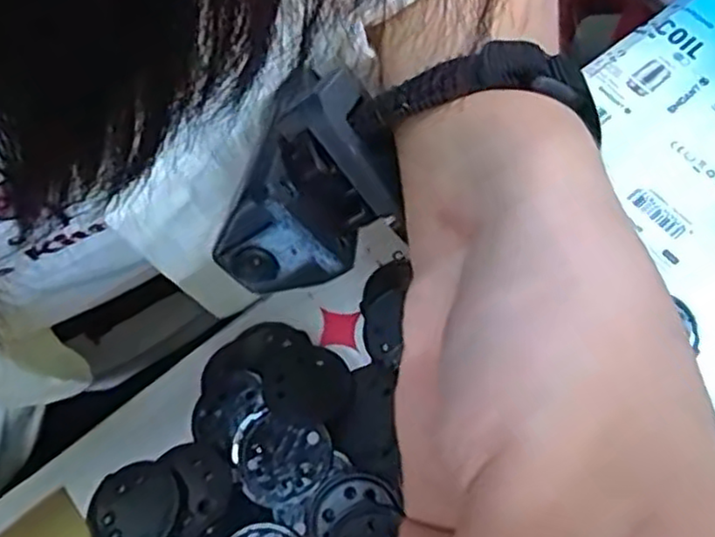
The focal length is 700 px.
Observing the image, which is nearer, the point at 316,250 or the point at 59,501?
the point at 316,250

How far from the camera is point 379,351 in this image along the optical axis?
26.1 cm

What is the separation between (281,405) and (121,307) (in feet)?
0.30

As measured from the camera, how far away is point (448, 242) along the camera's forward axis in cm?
13.7

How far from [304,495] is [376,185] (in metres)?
0.12

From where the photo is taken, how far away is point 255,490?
0.799 feet

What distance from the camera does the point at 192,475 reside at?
249 mm

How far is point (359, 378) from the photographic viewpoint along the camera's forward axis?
10.04 inches

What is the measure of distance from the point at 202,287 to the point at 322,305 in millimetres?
45

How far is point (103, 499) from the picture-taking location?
251 millimetres

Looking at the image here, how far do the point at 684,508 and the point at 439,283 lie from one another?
5.7 cm

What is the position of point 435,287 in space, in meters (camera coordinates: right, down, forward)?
(0.015, 0.004, 0.135)

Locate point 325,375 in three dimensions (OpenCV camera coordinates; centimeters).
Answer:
(-1.0, 3.7, 25.6)

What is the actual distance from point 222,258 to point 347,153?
1.59 inches

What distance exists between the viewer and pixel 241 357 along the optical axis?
26.2cm

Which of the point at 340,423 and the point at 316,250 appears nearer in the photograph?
the point at 316,250

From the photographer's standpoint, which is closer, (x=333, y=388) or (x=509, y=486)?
(x=509, y=486)

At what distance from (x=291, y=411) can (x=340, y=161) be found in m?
0.11

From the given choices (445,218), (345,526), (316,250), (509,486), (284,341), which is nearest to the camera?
(509,486)

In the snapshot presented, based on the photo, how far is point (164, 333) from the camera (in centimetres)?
31.7

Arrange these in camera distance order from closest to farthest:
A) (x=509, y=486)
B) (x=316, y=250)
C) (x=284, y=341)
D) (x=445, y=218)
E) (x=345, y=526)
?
1. (x=509, y=486)
2. (x=445, y=218)
3. (x=316, y=250)
4. (x=345, y=526)
5. (x=284, y=341)

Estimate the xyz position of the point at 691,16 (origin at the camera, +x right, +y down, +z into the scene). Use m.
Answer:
(0.161, -0.122, 0.312)

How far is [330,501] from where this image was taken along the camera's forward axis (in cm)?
23.9
